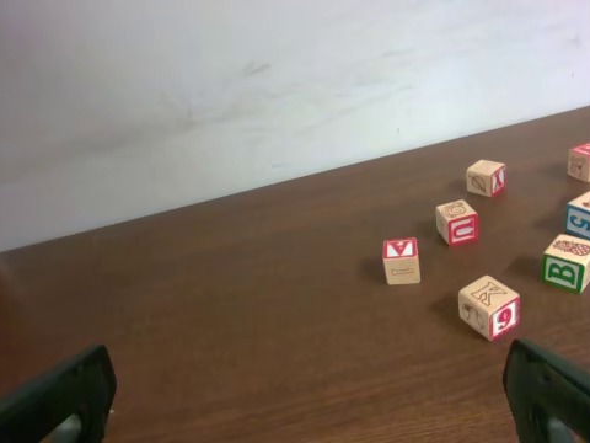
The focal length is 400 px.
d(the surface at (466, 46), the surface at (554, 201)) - 26.8 centimeters
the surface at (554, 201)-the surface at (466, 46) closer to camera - the surface at (554, 201)
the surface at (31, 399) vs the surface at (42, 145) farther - the surface at (42, 145)
